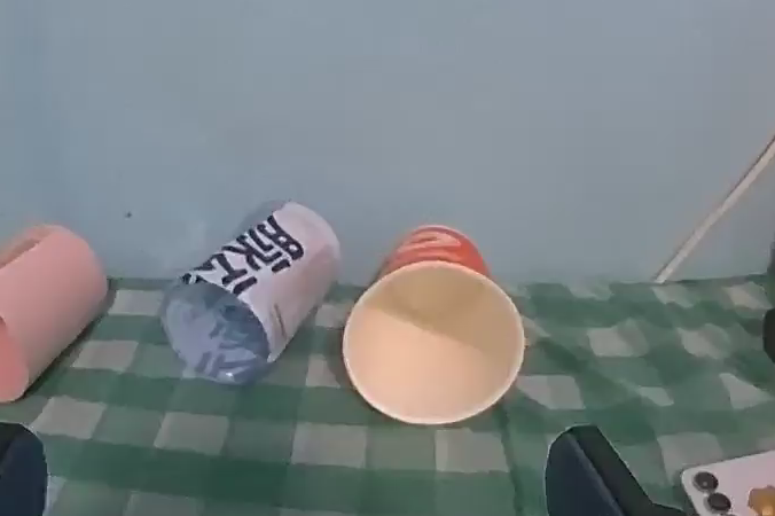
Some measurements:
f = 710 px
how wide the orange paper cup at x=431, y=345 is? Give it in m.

0.088 metres

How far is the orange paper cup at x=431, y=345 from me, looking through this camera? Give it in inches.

15.1 inches

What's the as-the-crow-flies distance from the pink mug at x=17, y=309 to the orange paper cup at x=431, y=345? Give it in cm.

22.5 centimetres

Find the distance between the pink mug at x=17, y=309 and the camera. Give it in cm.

35.0 centimetres

